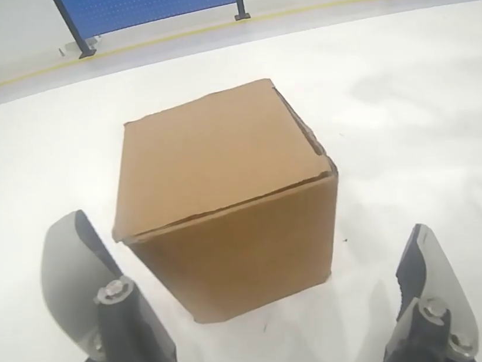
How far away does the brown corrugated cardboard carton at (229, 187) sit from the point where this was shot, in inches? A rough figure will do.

Approximately 4 in.

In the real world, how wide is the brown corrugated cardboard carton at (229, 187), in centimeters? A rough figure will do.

It measures about 8 cm.

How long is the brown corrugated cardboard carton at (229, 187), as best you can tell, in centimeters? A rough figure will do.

Approximately 11 cm.

